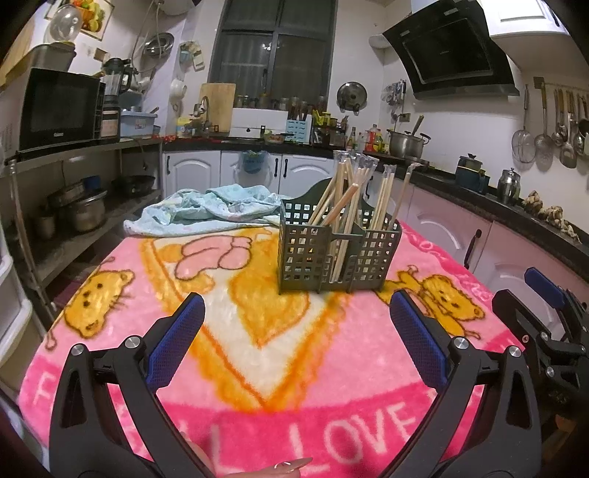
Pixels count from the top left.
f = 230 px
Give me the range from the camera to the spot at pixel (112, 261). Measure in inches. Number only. 12.7
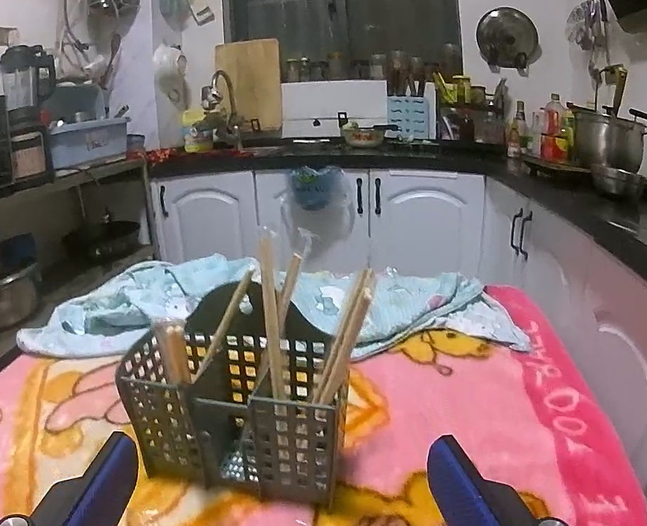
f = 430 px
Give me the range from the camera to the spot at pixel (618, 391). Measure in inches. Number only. 19.4
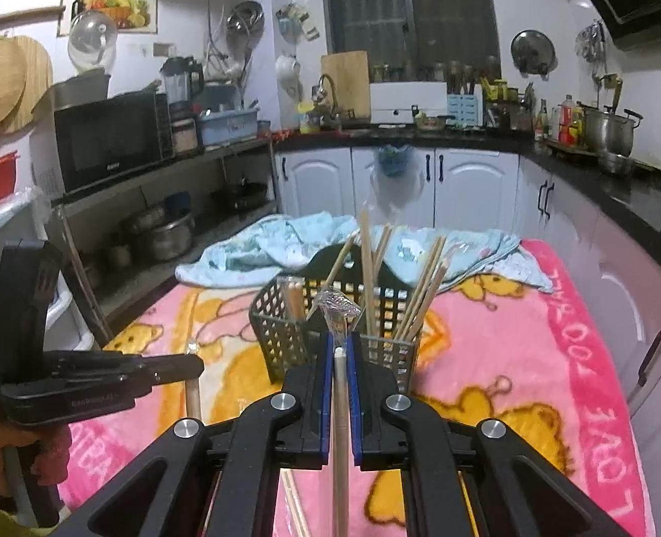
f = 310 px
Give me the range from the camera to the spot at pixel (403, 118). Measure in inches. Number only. 69.4
